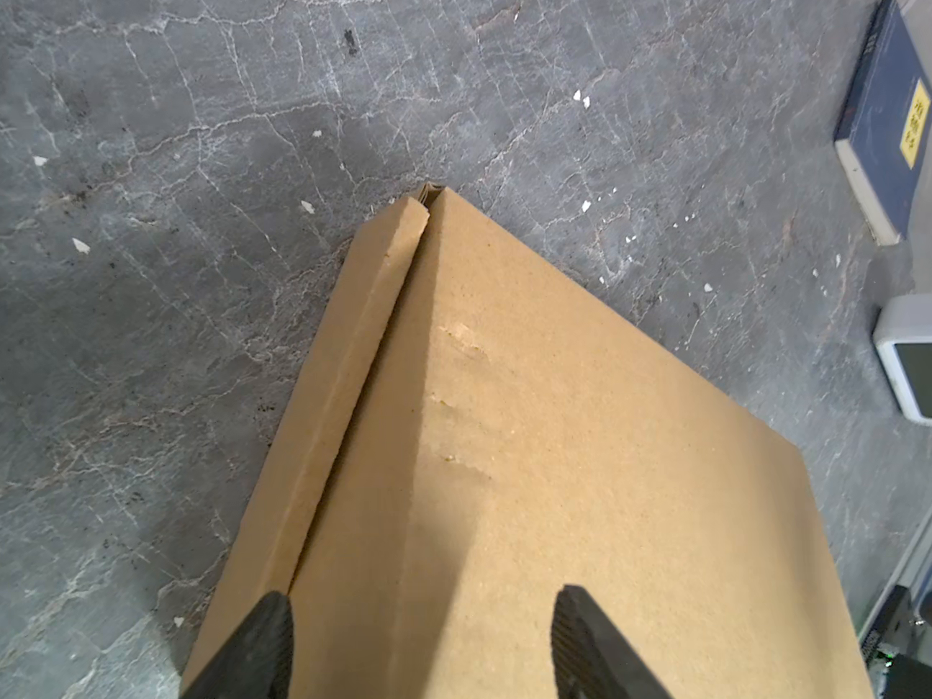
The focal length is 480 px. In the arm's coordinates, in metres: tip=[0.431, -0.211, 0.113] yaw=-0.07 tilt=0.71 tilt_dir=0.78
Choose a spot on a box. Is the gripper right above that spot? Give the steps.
Box: at (557, 458)
Where the gripper would land: (417, 622)
Gap right in the picture ~ 0.055 m
Gap up in the picture ~ 0.022 m
Picture right, in the arm's axes = (cos(yaw), sin(yaw)) = (cos(-0.07), sin(-0.07)) = (0.998, -0.070)
Picture up, in the arm's axes = (-sin(yaw), cos(yaw)) = (0.070, 0.998)
Move = gap right * picture right + gap up * picture up = 0.055 * (0.998, -0.070) + 0.022 * (0.070, 0.998) = (0.056, 0.018) m
Goal = tip + move = (0.431, -0.211) + (0.056, 0.018) = (0.487, -0.193) m
Distance to move = sqrt(0.056**2 + 0.018**2) = 0.059 m
Lined up (within 0.02 m)? 0.059 >= 0.02, so no
